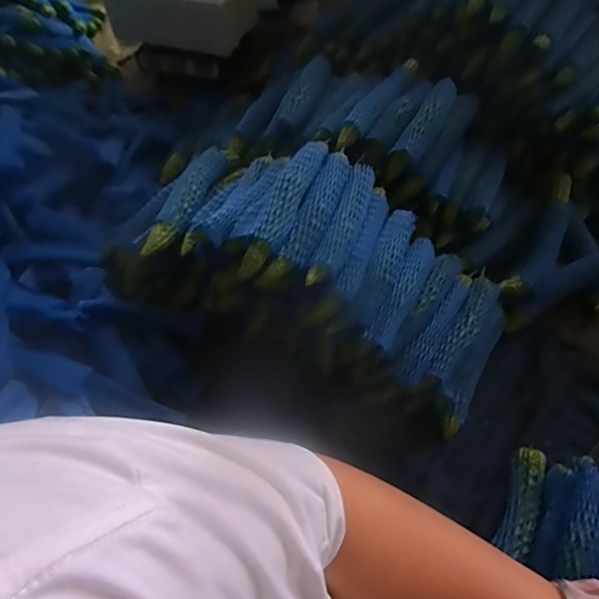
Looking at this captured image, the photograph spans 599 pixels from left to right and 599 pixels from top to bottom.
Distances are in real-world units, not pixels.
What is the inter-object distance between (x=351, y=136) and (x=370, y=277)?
30.7 cm

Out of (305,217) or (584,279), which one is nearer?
(305,217)

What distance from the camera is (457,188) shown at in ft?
3.002

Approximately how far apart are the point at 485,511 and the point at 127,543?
2.412 ft

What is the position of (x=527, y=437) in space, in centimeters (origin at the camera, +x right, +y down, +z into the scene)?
(39.8, 24.0, 78.2)

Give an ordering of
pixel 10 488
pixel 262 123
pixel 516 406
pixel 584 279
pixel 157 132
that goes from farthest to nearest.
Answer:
pixel 157 132 > pixel 262 123 > pixel 584 279 > pixel 516 406 > pixel 10 488

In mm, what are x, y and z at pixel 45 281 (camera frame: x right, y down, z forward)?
(-509, -35, 898)

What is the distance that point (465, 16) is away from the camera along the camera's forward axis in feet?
3.118

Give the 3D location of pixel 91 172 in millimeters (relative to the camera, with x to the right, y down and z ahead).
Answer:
(-470, -287, 1011)

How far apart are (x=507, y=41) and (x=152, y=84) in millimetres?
1058

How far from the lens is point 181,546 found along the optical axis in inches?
6.06

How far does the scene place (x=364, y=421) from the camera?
0.810m

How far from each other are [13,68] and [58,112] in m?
0.240

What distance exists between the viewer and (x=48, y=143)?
105.0cm

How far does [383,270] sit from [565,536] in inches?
18.12

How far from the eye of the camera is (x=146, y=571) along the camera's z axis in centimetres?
13.8

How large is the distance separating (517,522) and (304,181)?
62.2cm

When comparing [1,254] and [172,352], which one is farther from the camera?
[1,254]

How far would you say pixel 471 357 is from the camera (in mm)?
787

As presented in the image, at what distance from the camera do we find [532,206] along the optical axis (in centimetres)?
97.8

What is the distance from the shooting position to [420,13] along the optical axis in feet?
3.236

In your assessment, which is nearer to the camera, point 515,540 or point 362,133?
point 515,540

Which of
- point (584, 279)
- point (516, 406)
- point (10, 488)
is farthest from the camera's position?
point (584, 279)
